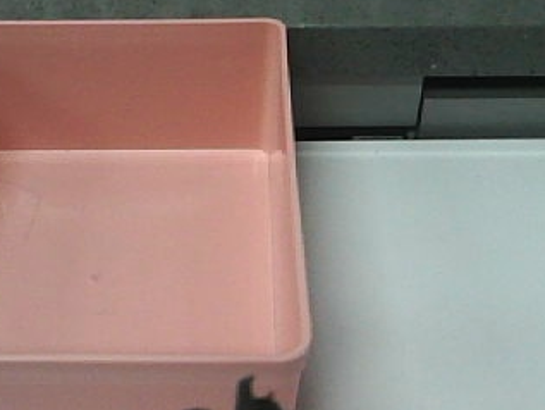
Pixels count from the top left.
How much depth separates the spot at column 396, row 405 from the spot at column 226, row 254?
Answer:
9.2 cm.
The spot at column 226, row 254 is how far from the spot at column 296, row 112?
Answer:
16.4 cm.
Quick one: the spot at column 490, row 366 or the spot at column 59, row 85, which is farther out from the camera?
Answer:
The spot at column 59, row 85.
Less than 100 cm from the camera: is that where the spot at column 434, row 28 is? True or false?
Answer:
True.
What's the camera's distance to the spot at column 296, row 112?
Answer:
65.7 cm.
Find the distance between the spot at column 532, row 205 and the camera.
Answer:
59.1 cm.
